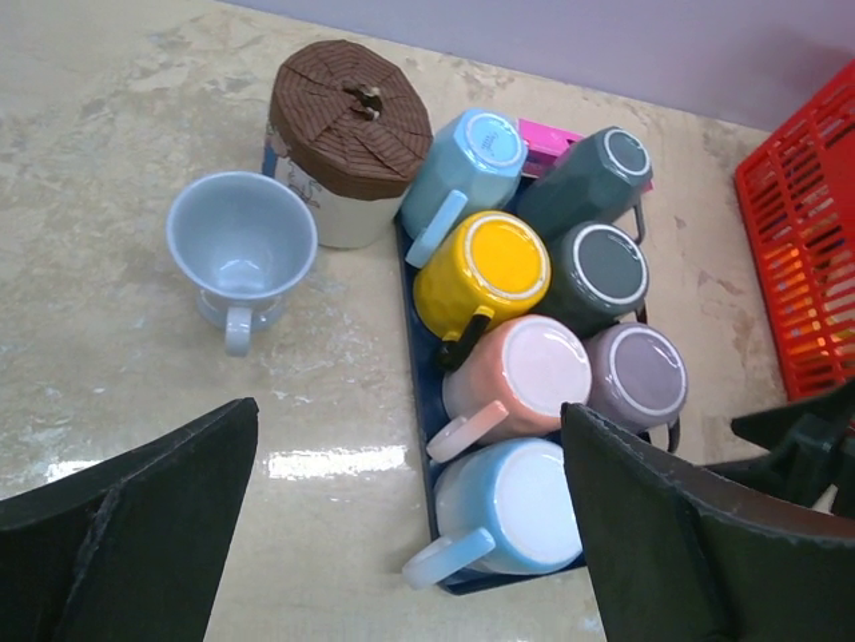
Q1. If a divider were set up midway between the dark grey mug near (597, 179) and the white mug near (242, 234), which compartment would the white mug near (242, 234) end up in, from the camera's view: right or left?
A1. Left

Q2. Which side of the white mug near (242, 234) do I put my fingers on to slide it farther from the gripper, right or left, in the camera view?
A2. Right

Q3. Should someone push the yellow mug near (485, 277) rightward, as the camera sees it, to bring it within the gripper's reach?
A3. No

